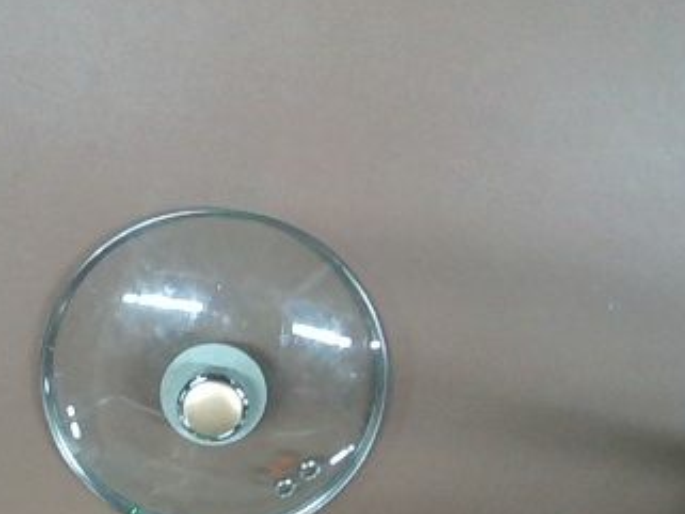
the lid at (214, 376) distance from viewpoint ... 20.5 inches
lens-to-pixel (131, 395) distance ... 22.1 inches
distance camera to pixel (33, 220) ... 21.2 inches
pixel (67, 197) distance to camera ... 21.2 inches
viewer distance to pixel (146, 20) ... 20.8 inches
